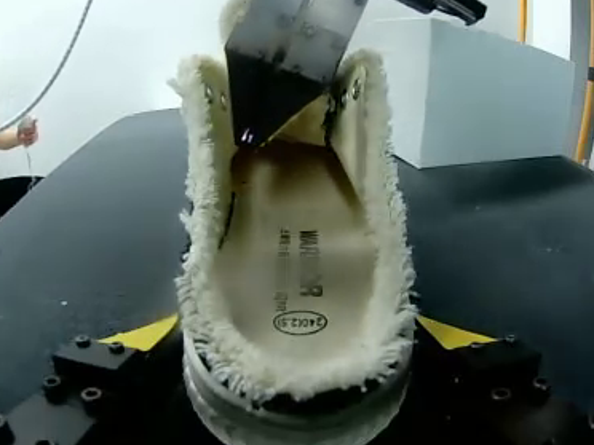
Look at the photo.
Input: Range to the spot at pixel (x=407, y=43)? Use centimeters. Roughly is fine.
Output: 27 centimeters.
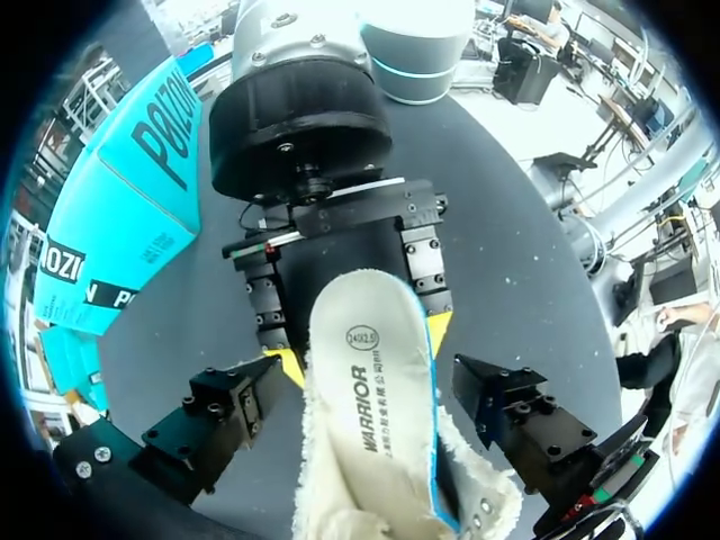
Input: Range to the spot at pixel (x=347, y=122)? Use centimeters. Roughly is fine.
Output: 5 centimeters.
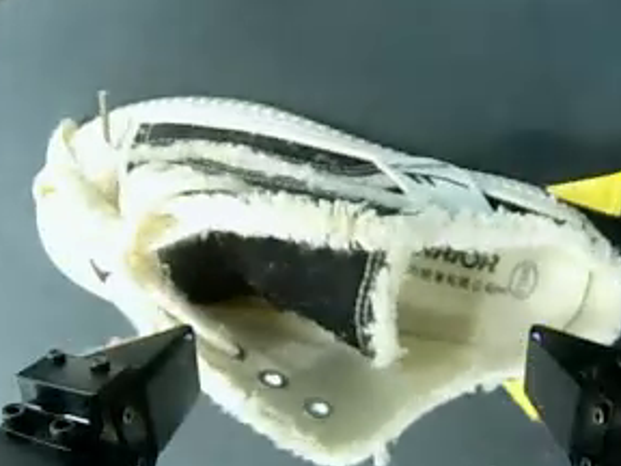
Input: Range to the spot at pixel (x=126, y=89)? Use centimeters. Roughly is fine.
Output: 21 centimeters.
